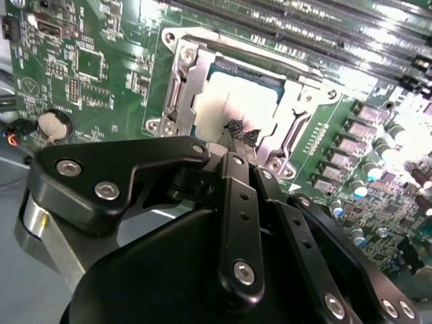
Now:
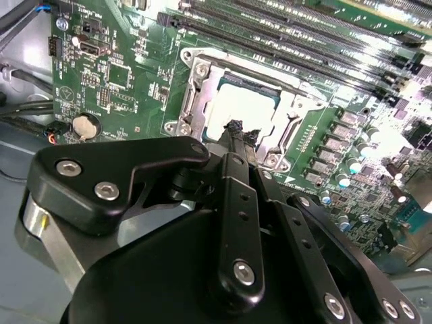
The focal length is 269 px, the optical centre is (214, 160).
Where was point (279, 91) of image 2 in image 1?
[283, 81]
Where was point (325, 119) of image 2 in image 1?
[339, 115]
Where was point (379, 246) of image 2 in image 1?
[399, 264]
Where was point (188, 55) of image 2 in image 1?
[171, 36]
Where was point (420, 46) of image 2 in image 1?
out of view
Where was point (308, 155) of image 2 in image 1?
[317, 159]
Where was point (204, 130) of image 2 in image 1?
[193, 129]
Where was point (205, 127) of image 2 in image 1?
[193, 125]
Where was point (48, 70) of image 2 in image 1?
[8, 58]
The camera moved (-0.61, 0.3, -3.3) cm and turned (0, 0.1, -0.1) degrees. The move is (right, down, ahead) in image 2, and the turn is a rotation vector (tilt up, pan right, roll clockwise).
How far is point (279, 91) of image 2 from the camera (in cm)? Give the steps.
Match in image 1: (283, 81)
Lens distortion: small
With the camera's turn undone = (283, 81) rotated by (0, -0.1, 0.1) degrees = (283, 81)
Shift in y = 81 - 91 = -10 px
Pixels from centre = 81 - 160 = -79 px
Depth = (focal length * move down - pixels from centre * move ahead) / shift = (269 * 0.3 - (-79) * (-3.3)) / (-10) = (80.7 - 260.7) / (-10) = -180 / (-10) = 18.0 cm
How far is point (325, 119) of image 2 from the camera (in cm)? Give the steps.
Match in image 1: (339, 115)
Lens distortion: small
With the camera's turn undone = (339, 115) rotated by (0, -0.1, 0.1) degrees = (339, 115)
Shift in x = 339 - 325 = 14 px
Pixels from centre = 339 - 214 = 125 px
Depth = (focal length * move right - pixels from centre * move ahead) / shift = (269 * (-0.61) - 125 * (-3.3)) / 14 = (-164.09 - (-412.5)) / 14 = 248.41 / 14 = 17.7 cm
